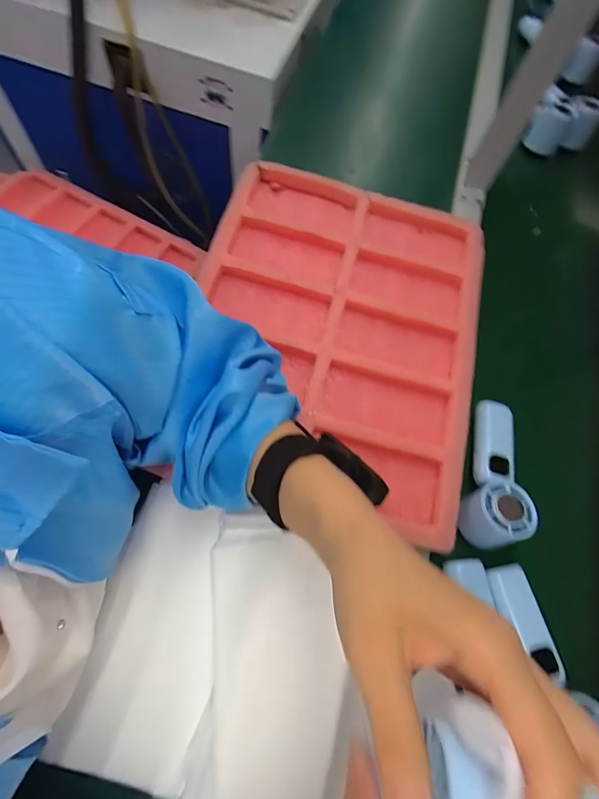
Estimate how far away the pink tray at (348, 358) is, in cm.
46.7
